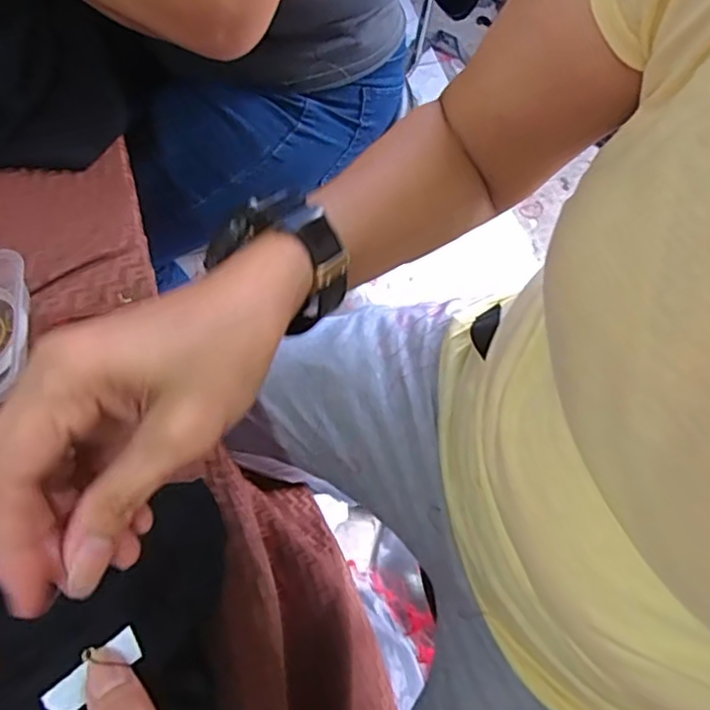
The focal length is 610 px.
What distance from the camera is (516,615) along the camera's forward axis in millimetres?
420

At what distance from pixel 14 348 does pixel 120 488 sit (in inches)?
11.17

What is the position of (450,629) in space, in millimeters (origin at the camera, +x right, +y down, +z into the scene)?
(69, 199, 501)

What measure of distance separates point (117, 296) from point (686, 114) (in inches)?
15.96

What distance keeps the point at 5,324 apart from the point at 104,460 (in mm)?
273

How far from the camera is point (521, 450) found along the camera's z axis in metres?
0.365

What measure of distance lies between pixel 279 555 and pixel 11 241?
1.543ft

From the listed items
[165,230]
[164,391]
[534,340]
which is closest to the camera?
[164,391]

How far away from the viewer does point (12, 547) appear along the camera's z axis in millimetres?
203

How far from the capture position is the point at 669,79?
0.231m

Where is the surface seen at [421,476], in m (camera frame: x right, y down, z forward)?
(0.052, 0.093, 0.520)

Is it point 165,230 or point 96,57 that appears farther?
point 165,230

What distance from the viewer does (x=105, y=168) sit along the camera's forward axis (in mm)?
523

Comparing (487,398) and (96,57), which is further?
(96,57)

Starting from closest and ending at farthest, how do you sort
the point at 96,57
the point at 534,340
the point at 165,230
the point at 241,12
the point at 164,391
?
the point at 164,391, the point at 534,340, the point at 241,12, the point at 96,57, the point at 165,230

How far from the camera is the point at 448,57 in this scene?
142.7cm

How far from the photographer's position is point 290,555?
0.771 meters

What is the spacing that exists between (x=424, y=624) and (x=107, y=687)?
0.791 m

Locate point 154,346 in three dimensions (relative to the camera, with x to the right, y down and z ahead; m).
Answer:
(-0.072, -0.004, 0.217)

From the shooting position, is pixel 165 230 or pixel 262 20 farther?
pixel 165 230

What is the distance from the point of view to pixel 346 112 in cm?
66.9

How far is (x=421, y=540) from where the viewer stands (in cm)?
52.4

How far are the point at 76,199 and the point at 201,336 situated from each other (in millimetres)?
370
